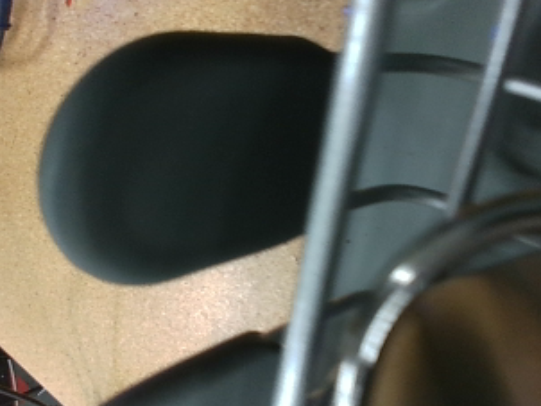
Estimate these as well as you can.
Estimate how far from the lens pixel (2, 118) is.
about 43.5 cm
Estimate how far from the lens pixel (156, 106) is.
about 7.1 cm
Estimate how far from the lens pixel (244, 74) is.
about 7.8 cm
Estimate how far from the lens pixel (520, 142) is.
about 14.2 cm
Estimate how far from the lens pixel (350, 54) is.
about 6.0 cm
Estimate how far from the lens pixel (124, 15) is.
about 31.8 cm
